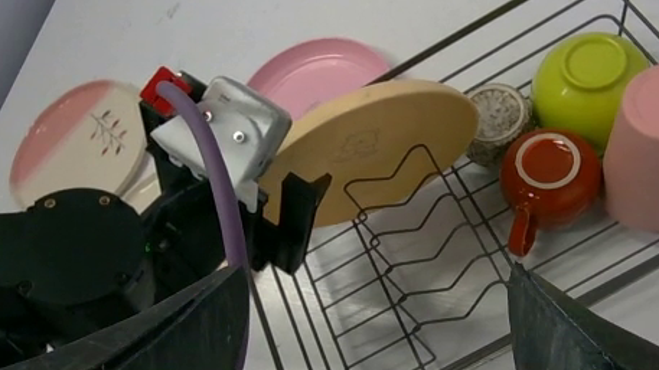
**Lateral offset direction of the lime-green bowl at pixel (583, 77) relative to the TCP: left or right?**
right

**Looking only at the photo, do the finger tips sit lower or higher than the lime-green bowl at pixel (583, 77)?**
lower

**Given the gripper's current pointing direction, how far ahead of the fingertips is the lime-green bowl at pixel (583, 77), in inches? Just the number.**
12

